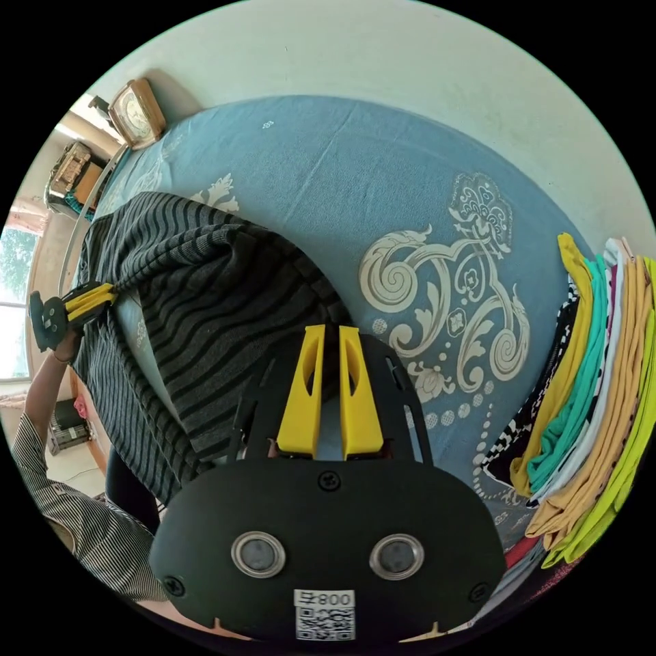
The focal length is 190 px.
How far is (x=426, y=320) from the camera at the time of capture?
0.627 feet

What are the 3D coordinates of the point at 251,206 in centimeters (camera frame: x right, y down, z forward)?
(-11.0, -17.6, 21.9)

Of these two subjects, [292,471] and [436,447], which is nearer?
[292,471]

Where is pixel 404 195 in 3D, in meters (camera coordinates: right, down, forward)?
(0.093, -0.170, 0.190)

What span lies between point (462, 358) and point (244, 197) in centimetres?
35.6

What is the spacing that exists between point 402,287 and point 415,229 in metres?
0.073

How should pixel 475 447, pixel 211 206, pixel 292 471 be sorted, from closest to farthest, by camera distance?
1. pixel 292 471
2. pixel 475 447
3. pixel 211 206

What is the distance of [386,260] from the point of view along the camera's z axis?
19.6 centimetres

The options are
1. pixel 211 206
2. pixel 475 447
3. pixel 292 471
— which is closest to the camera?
pixel 292 471

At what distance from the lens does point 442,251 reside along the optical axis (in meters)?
0.187

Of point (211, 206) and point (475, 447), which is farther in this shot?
point (211, 206)

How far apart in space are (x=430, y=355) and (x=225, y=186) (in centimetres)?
38.2

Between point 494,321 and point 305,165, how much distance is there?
32.1 centimetres

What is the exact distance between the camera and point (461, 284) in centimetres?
18.5

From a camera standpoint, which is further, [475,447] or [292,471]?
[475,447]

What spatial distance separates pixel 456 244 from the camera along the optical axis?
0.184m

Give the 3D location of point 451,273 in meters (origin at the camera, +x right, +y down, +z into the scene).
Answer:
(0.138, -0.067, 0.187)

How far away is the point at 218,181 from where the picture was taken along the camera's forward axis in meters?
0.229

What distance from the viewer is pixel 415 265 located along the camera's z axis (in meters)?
0.192

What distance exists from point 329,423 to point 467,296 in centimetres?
21.5

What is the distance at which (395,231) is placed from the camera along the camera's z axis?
194 millimetres

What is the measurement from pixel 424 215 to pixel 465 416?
246 mm

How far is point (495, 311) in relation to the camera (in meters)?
0.178
